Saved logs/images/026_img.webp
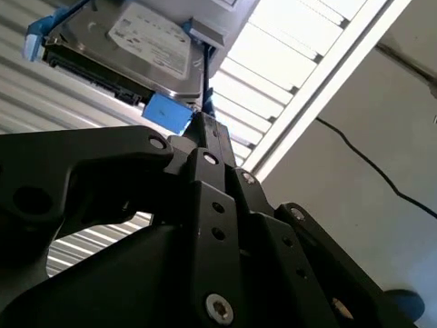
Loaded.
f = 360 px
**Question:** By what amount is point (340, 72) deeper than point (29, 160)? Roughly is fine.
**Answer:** 29cm

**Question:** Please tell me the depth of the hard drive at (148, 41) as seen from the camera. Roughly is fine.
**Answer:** 25cm

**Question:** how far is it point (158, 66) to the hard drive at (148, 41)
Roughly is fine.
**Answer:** 3cm

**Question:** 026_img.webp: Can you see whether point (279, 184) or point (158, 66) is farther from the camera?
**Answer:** point (279, 184)

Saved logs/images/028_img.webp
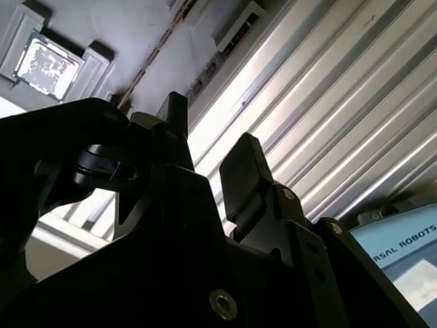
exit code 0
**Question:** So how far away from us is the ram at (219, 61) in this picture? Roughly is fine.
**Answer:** 24cm

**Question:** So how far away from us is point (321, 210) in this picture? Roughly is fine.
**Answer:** 33cm

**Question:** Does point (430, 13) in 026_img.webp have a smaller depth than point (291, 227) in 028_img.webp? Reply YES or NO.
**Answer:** NO

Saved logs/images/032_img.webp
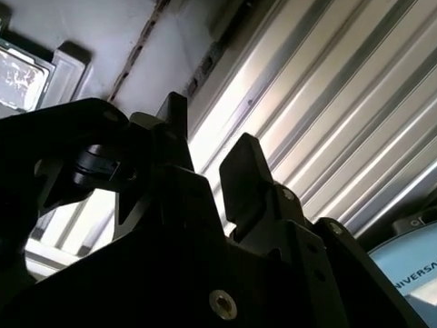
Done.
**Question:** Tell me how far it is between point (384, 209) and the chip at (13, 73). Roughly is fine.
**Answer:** 27cm

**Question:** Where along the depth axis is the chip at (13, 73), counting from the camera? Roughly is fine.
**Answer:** 19cm

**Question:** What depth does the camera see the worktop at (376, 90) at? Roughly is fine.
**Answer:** 23cm

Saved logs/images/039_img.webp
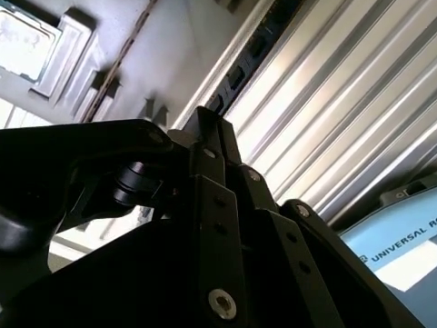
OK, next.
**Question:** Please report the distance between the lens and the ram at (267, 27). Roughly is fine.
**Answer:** 15cm

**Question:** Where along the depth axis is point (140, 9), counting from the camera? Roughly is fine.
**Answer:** 20cm

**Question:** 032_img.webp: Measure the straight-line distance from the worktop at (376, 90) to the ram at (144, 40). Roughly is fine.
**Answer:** 15cm

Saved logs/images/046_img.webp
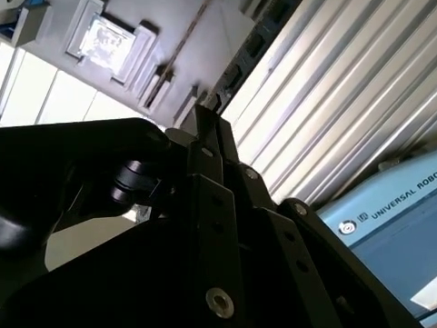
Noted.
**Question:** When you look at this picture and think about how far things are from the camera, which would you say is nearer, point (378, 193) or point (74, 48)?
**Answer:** point (74, 48)

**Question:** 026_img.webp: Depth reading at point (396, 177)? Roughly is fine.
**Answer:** 147cm

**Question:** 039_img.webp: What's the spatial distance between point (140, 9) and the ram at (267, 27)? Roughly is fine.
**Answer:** 9cm

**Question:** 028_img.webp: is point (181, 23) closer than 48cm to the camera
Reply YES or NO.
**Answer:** YES

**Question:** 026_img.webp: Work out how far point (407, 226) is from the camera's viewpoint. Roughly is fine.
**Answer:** 163cm

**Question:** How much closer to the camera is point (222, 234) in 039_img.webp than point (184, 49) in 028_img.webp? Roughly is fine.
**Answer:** 16cm

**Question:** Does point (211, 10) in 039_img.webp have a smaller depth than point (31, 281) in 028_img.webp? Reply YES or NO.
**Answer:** NO

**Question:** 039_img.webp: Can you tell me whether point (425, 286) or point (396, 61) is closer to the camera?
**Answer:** point (396, 61)

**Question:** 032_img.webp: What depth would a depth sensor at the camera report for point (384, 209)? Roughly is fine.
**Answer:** 28cm

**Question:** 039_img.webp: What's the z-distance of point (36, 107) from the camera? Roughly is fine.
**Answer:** 22cm

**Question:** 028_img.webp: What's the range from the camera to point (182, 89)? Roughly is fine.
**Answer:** 26cm

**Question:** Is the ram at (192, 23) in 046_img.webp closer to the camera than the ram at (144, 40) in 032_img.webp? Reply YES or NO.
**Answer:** NO

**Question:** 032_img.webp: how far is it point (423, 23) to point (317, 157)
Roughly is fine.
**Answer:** 10cm

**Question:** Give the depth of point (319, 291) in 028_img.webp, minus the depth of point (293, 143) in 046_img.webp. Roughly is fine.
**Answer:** -28cm

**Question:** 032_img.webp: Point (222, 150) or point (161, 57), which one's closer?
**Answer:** point (161, 57)

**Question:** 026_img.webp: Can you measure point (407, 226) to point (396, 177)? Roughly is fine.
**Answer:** 30cm

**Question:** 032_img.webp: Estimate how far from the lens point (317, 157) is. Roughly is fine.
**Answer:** 25cm

